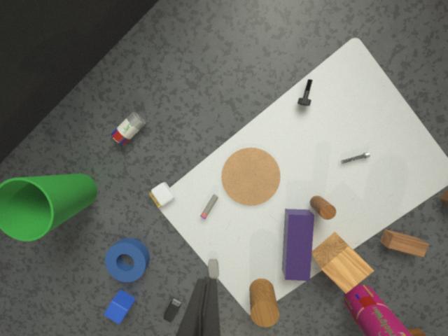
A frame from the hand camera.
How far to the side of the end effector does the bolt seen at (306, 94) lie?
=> 12.5 centimeters to the right
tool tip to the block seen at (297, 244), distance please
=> 28.4 centimeters
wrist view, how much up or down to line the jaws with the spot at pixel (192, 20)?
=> 25.6 centimeters up
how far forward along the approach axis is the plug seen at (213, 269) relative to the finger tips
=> 27.0 centimeters
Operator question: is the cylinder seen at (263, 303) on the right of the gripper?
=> yes
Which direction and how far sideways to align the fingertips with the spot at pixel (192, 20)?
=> 4.6 centimeters to the left
